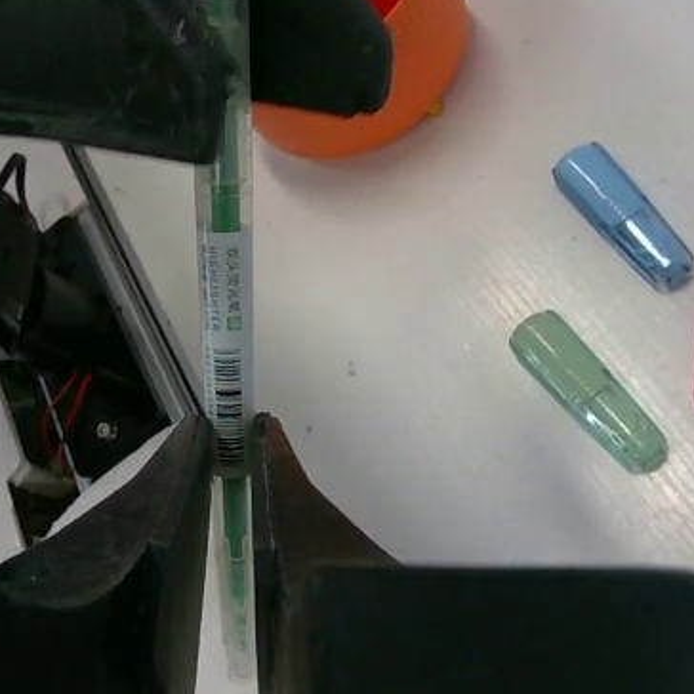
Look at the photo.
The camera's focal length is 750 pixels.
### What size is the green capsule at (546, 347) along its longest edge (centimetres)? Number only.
8.6

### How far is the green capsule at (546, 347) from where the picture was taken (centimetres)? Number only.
34.9

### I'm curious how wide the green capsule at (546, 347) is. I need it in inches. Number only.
1.0

